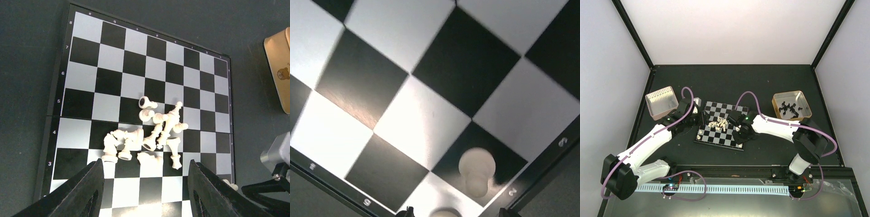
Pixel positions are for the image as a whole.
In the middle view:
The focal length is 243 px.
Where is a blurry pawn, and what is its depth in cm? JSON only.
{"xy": [476, 169], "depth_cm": 9.7}
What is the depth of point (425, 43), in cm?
9.3
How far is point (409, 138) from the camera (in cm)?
10.8
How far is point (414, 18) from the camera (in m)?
0.09
